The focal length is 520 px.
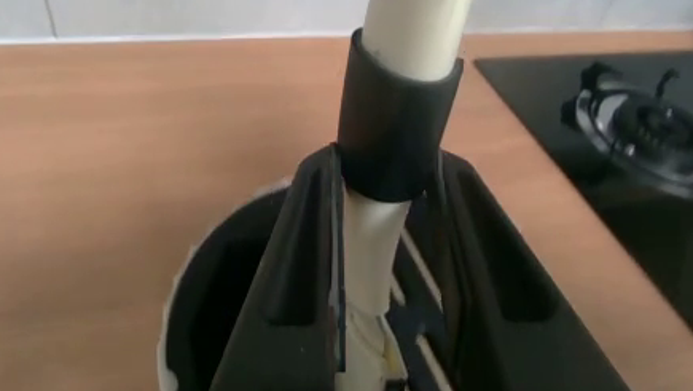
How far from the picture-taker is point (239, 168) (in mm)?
501

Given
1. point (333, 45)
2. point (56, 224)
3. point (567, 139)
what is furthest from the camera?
point (333, 45)

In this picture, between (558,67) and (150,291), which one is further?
(558,67)

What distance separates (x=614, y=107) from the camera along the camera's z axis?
21.95 inches

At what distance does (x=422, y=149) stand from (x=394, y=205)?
0.65 inches

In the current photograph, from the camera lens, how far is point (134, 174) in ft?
1.54

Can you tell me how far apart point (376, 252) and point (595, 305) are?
0.34 meters

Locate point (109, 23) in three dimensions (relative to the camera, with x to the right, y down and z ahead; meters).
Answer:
(-0.274, -0.199, 0.601)

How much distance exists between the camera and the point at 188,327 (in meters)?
0.17

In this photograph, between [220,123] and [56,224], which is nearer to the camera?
[56,224]

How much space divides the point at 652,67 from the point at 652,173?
223 mm

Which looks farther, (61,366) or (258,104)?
(258,104)

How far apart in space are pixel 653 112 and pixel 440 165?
54.5 centimetres

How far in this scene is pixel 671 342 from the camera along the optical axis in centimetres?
39.9

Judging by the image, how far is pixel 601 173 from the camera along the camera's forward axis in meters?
0.51

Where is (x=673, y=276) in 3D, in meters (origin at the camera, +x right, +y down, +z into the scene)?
(0.275, 0.068, 0.438)

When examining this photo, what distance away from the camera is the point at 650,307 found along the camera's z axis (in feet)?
1.37

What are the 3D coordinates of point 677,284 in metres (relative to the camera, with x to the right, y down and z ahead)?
(0.277, 0.074, 0.434)

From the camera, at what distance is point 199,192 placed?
470mm

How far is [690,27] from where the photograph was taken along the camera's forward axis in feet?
2.61

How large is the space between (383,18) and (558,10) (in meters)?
0.70

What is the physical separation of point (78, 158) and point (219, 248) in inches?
13.35

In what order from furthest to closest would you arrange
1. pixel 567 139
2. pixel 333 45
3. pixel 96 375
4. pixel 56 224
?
1. pixel 333 45
2. pixel 567 139
3. pixel 56 224
4. pixel 96 375
